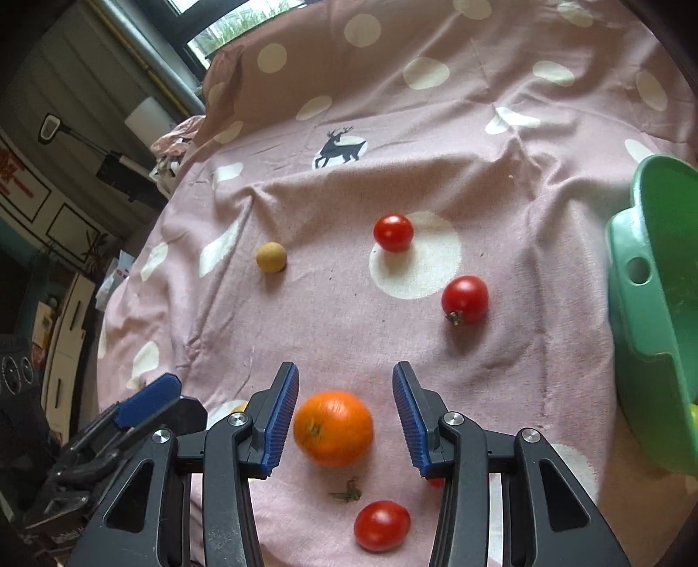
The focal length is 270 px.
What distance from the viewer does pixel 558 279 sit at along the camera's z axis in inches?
4.63

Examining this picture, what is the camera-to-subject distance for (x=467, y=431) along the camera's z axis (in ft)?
0.23

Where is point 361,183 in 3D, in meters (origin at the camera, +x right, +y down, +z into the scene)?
(0.012, -0.097, 0.210)

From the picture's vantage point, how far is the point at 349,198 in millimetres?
217

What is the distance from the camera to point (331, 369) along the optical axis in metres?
0.17

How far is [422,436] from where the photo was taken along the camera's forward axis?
0.07 meters

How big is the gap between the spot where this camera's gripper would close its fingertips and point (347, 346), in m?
0.05

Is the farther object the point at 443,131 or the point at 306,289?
the point at 443,131

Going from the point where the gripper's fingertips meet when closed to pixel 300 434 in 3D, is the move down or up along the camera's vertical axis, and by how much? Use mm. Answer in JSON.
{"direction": "down", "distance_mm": 33}

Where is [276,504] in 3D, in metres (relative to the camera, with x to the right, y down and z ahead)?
(-0.045, 0.129, 0.129)

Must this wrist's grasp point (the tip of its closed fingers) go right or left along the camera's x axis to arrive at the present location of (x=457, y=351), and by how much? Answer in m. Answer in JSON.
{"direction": "right", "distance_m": 0.063}

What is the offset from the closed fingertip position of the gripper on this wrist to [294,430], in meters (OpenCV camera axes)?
(-0.030, 0.033, 0.000)

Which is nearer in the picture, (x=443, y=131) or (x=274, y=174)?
(x=443, y=131)

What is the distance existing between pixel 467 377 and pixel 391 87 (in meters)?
0.38

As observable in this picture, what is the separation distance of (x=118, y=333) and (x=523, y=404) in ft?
1.58

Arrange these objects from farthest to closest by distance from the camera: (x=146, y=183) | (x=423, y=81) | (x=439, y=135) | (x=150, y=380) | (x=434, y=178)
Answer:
1. (x=146, y=183)
2. (x=423, y=81)
3. (x=439, y=135)
4. (x=150, y=380)
5. (x=434, y=178)

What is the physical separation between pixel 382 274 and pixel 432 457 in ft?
0.47

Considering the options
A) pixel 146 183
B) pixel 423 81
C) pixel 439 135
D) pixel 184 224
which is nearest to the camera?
pixel 439 135

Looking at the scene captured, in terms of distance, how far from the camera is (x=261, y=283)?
231 millimetres

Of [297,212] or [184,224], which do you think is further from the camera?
[184,224]

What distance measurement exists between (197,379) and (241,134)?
1.546ft

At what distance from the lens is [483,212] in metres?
0.17

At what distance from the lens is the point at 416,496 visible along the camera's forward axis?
0.12 metres

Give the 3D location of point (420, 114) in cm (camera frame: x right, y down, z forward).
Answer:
(8.7, -22.1, 25.9)

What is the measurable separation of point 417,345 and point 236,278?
162 mm

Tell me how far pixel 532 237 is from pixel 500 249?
1.13 inches

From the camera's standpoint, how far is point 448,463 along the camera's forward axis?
63 mm
